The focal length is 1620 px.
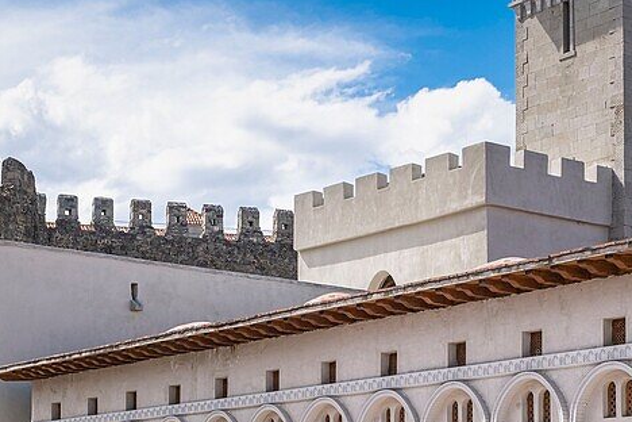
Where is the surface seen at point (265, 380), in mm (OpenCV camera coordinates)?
(-850, 2844, 27134)

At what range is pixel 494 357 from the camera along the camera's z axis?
22169 millimetres

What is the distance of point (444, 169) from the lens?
32451 millimetres

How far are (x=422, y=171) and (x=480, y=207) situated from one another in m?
2.26

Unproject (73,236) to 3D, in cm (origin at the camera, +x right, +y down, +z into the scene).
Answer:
(-790, 82, 5304)

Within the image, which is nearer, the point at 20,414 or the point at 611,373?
the point at 611,373

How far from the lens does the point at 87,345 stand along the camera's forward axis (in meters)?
34.1

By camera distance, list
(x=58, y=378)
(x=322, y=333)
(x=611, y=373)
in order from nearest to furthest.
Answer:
(x=611, y=373) → (x=322, y=333) → (x=58, y=378)

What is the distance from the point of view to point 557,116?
35978 millimetres

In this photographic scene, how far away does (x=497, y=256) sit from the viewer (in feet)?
103

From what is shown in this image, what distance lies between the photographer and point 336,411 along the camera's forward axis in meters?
25.2

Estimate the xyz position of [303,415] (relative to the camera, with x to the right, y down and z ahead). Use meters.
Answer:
(-0.21, 3.27, 25.82)

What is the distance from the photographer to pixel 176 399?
97.0 ft

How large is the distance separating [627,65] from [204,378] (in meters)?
12.0

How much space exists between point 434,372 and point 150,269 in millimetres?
13471

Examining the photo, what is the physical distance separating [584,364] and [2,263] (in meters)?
16.1

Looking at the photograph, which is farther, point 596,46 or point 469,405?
point 596,46

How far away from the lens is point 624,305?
795 inches

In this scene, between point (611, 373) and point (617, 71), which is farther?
point (617, 71)

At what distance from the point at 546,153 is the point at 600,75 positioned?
208cm

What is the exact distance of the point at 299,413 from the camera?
25963 millimetres

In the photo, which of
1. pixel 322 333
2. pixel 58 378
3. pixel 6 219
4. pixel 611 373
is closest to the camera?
pixel 611 373

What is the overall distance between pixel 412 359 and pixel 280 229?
3360cm
